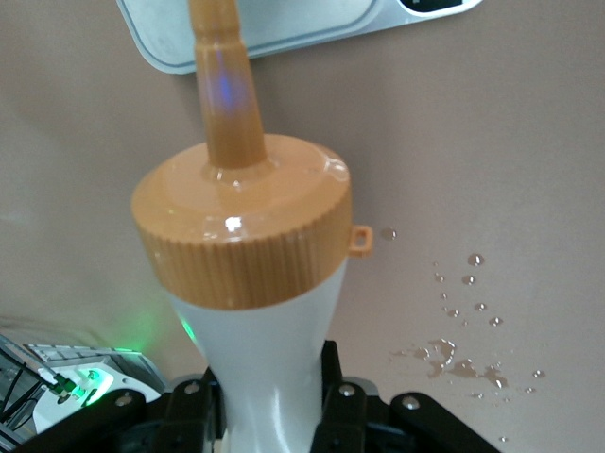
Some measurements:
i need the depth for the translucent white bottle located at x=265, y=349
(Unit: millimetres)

Approximately 101 millimetres.

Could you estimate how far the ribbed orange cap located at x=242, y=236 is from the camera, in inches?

About 3.2 inches.

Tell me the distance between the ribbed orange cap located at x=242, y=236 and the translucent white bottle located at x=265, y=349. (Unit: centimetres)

Roughly 3.8 centimetres.

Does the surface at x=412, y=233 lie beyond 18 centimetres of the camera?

Yes.

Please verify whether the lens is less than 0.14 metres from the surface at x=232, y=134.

Yes.

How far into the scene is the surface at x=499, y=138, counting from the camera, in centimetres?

Estimated at 24.0 centimetres.

